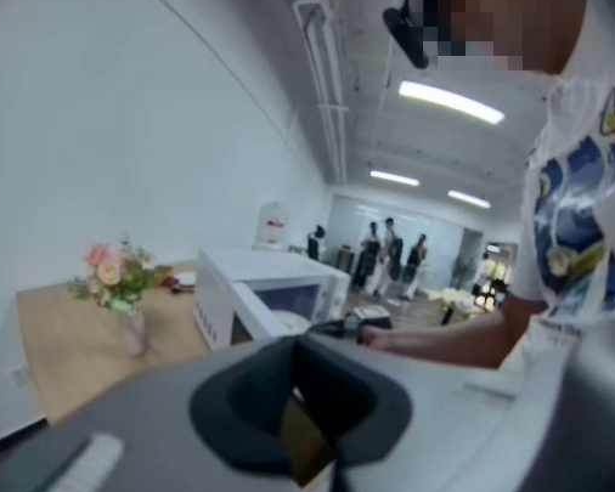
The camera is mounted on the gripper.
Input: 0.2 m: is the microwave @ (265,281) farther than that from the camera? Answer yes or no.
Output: yes
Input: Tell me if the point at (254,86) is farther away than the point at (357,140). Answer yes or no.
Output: no
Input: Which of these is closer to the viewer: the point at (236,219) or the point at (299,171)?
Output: the point at (236,219)
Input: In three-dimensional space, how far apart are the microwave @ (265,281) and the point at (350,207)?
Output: approximately 5.02 m
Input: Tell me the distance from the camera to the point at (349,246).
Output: approximately 5.05 m
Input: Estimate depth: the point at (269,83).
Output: approximately 1.43 m
